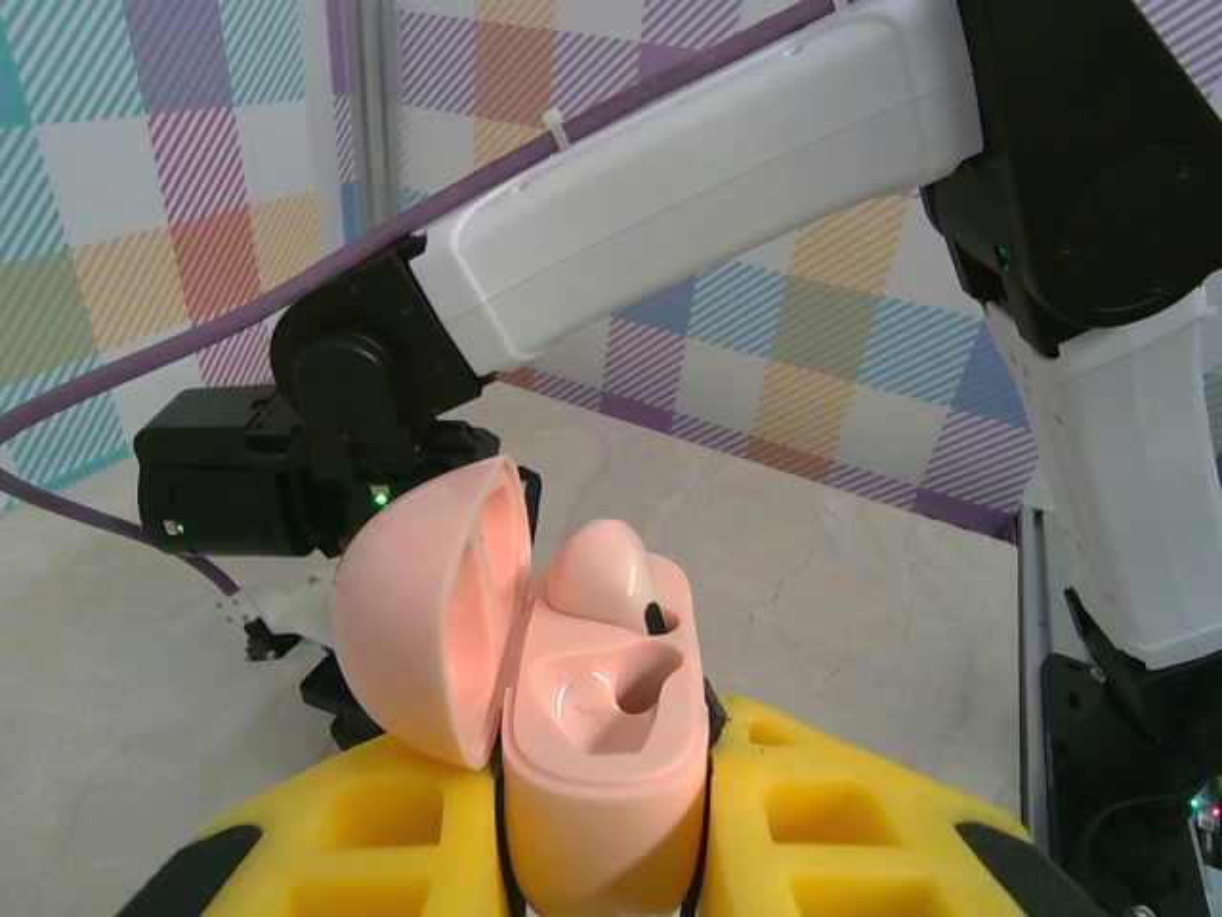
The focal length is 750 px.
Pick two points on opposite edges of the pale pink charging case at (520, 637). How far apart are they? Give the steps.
Actual size ≈ 4.4 cm
Endpoints: (401, 497), (698, 846)
Size in pixels = sqrt((698 - 401)^2 + (846 - 497)^2) = 458 px
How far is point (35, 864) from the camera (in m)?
0.350
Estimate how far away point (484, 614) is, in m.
0.079
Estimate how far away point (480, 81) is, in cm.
76.0
